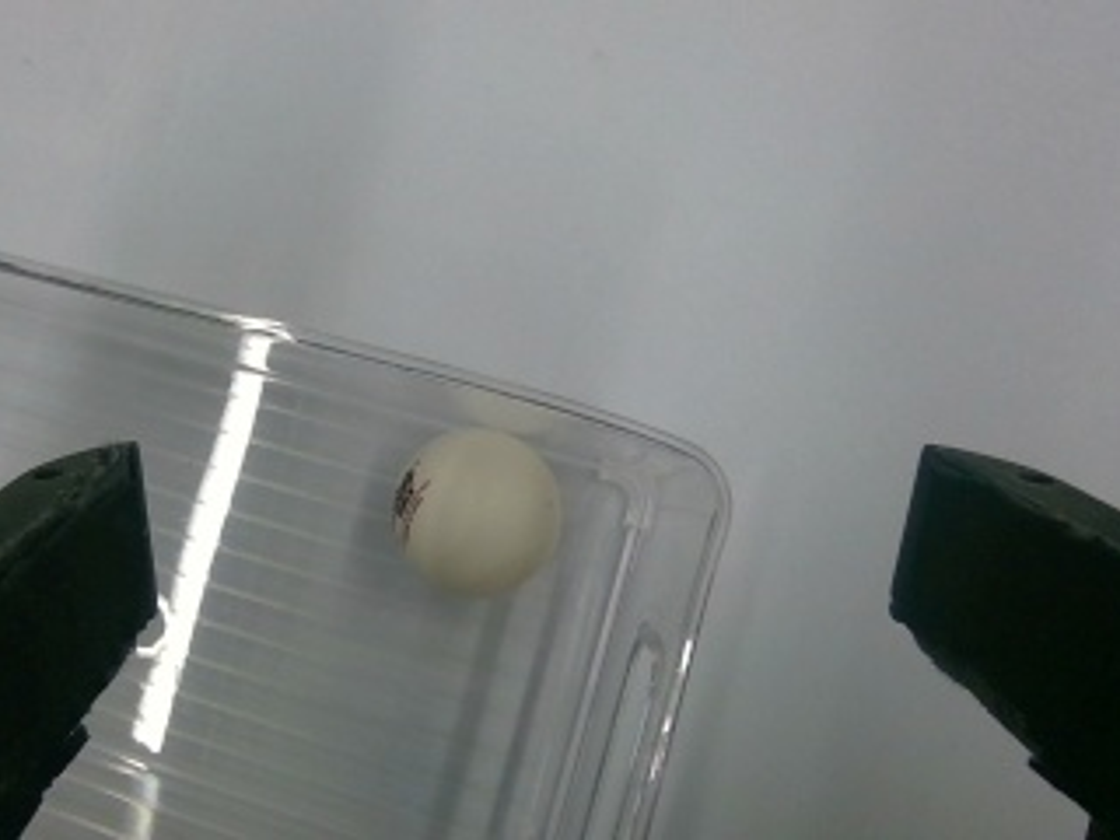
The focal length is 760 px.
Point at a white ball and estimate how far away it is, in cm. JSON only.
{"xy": [477, 516], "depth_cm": 17.1}
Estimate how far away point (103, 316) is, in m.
0.23
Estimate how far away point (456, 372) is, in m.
0.22
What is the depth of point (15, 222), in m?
0.23
